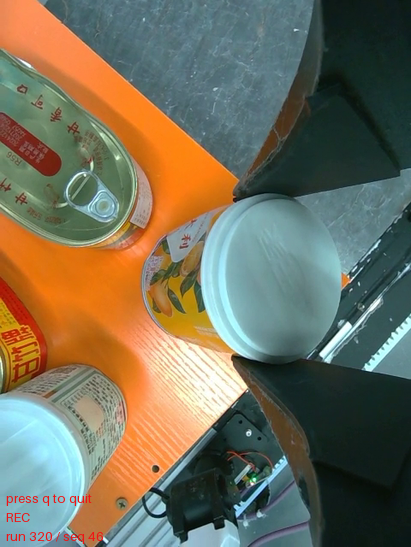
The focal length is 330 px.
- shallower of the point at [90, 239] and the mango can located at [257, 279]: mango can located at [257, 279]
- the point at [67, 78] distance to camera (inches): 8
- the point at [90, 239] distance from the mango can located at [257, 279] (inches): 4
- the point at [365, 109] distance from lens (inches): 3
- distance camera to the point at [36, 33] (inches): 9
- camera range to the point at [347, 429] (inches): 3
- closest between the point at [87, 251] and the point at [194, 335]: point at [194, 335]
